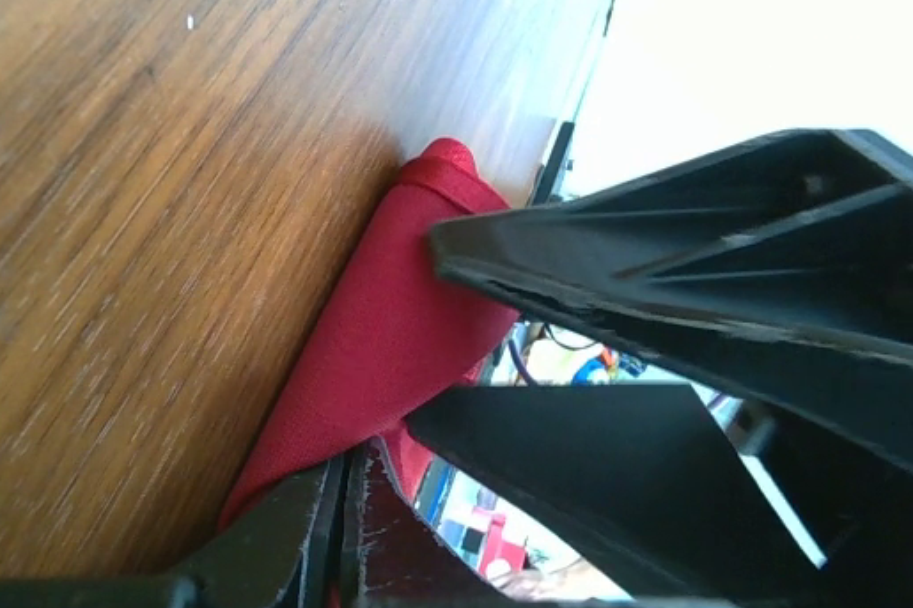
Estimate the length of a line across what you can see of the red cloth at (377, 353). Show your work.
Physical size ~ 2.8 cm
Edges: (317, 321), (444, 389)
Size in the image = sqrt((444 - 317)**2 + (389 - 321)**2) = 144 px
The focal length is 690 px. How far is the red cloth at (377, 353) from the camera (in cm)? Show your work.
Distance = focal length * physical size / size in the image = 690 * 2.8 / 144 = 13.4 cm
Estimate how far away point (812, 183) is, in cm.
13.4
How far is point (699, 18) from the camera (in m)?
0.683
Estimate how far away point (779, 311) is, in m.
0.111
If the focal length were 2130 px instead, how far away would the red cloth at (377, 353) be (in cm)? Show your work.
Distance = focal length * physical size / size in the image = 2130 * 2.8 / 144 = 41.4 cm
